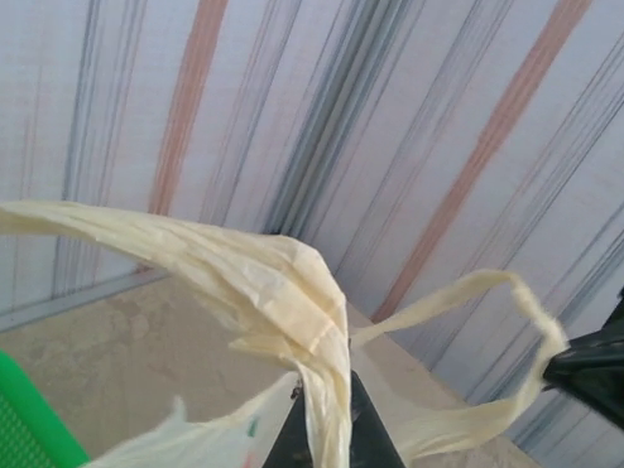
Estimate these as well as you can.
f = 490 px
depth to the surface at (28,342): 0.56 m
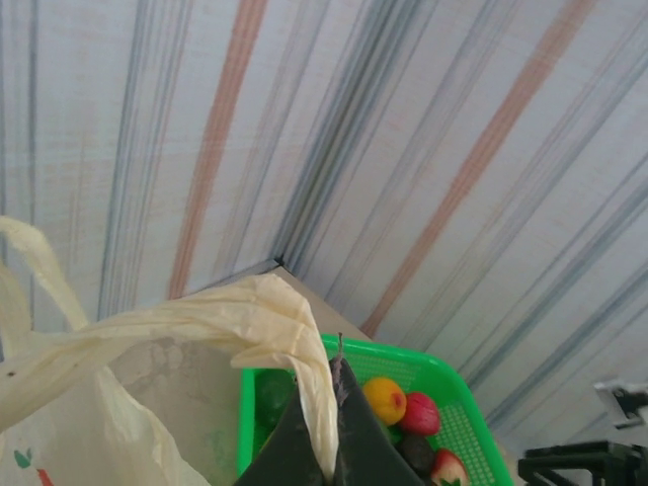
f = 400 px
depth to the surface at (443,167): 0.70 m
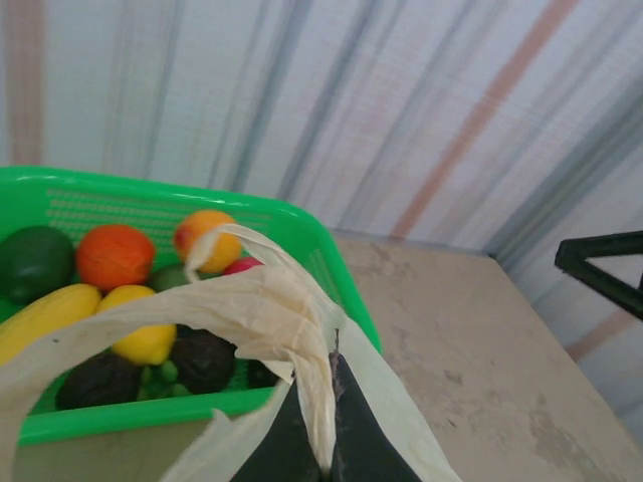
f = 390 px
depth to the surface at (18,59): 0.42 m
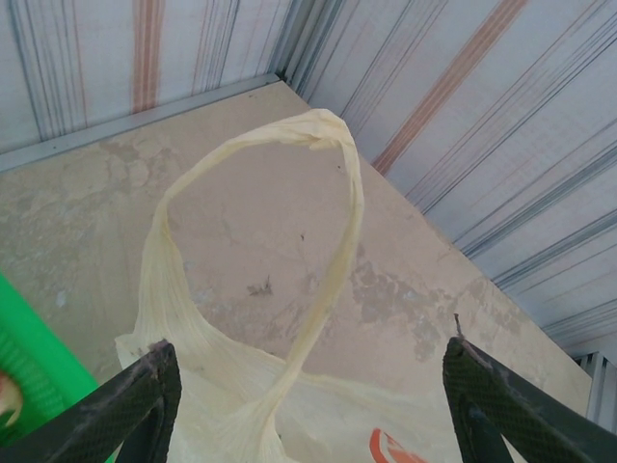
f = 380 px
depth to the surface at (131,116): 0.52 m
